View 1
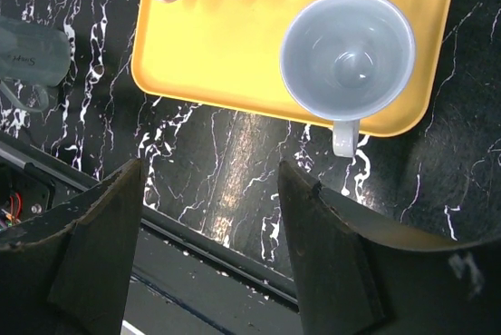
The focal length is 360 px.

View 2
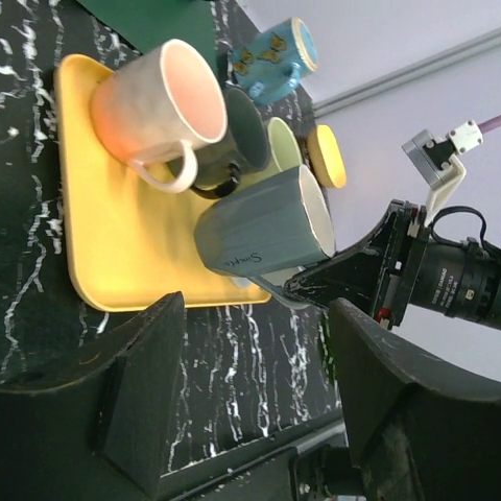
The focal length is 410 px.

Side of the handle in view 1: right.
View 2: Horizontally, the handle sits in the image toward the left.
